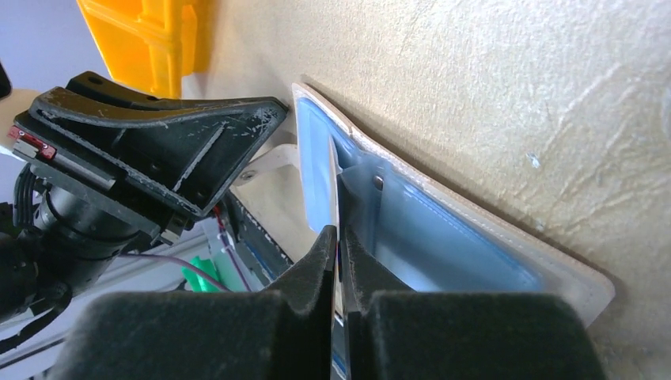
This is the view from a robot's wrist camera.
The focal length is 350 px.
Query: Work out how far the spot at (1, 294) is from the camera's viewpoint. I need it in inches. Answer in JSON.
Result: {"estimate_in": 7.3}
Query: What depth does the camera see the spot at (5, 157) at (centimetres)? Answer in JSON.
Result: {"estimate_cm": 58.9}
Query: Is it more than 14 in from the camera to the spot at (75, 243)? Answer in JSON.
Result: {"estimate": false}
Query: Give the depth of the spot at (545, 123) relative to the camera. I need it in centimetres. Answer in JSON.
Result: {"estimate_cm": 8.7}
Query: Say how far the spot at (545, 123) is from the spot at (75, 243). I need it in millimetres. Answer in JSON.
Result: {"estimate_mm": 258}
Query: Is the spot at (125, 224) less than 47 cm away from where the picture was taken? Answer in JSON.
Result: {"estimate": true}
